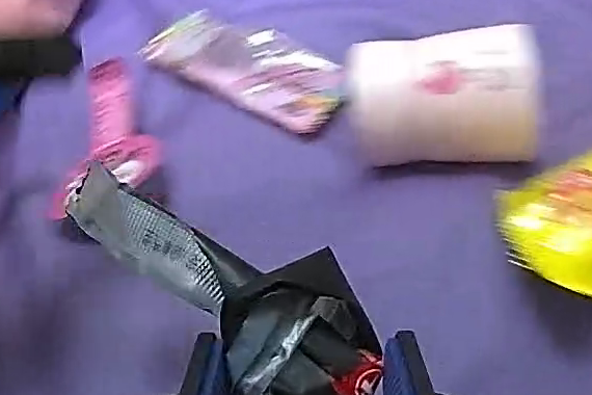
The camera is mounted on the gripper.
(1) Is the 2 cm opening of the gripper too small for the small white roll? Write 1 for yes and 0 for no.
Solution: 1
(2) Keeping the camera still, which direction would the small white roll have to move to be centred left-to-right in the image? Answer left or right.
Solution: Left
